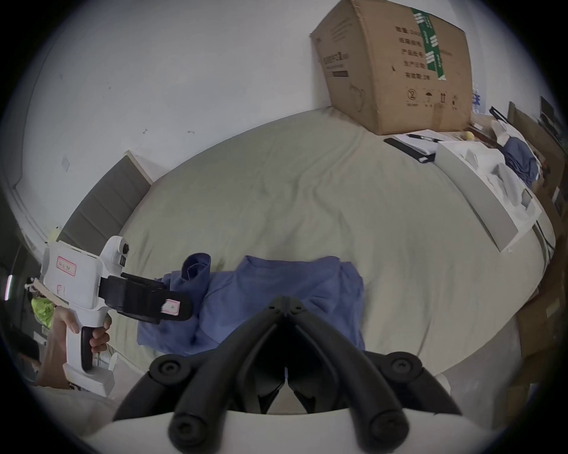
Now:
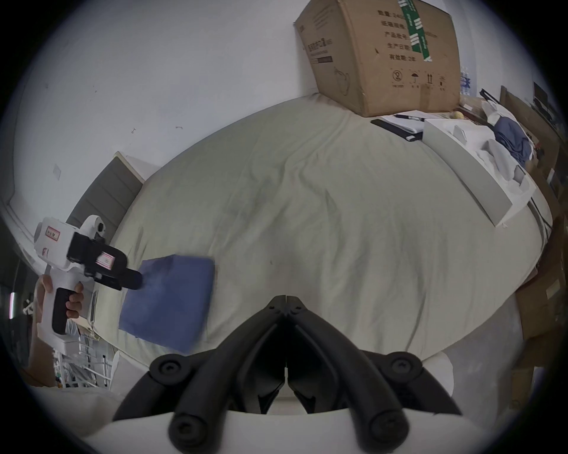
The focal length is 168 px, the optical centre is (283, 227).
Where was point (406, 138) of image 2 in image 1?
[418, 160]
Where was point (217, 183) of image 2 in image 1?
[228, 193]
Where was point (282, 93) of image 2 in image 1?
[295, 105]
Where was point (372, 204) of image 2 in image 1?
[384, 228]
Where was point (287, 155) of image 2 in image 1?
[300, 171]
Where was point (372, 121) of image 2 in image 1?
[385, 140]
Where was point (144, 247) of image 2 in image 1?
[149, 252]
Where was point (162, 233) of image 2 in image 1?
[169, 240]
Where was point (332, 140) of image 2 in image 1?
[345, 158]
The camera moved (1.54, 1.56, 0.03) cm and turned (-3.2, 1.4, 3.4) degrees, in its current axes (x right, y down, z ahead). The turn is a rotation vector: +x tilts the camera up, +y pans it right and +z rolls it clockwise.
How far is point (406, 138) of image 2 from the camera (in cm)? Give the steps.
Same point in image 1: (418, 160)
Lens distortion: too large to triangulate
Depth by eye ≈ 30.8 cm
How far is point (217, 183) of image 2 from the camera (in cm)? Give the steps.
Same point in image 1: (228, 193)
Lens distortion: small
With the camera's turn undone = (228, 193) rotated by (3.2, -1.4, -3.4) degrees = (220, 186)
Parallax in x = 220 - 217 = 3 px, too small to triangulate
Depth by eye ≈ 45.1 cm
